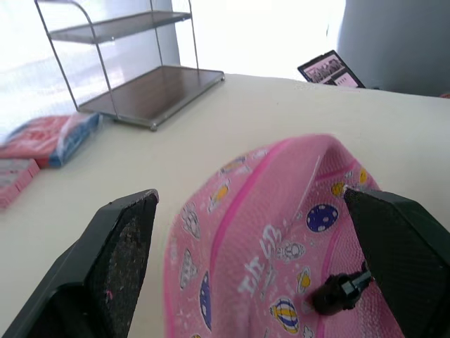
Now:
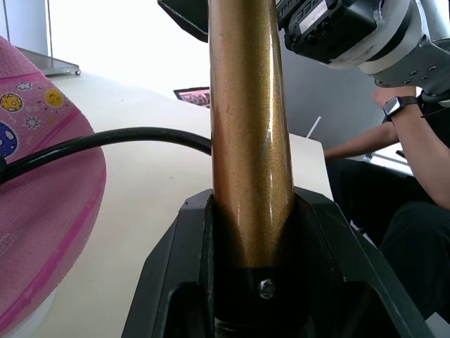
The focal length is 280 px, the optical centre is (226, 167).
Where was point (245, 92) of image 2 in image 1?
out of view
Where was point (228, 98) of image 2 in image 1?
out of view
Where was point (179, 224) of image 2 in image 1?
on the gripper
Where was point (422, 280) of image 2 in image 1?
out of view
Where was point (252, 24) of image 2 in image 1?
out of view
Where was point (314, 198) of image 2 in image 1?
on the gripper
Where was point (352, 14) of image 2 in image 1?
out of view
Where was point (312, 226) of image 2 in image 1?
on the gripper
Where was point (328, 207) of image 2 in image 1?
on the gripper
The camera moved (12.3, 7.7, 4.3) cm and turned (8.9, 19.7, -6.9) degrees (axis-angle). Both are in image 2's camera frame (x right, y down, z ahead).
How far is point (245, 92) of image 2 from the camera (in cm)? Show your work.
Match in image 1: out of view, so can't triangulate
Depth by eye: about 8.3 cm
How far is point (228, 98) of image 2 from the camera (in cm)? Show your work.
Match in image 1: out of view, so can't triangulate
Depth by eye: about 8.4 cm
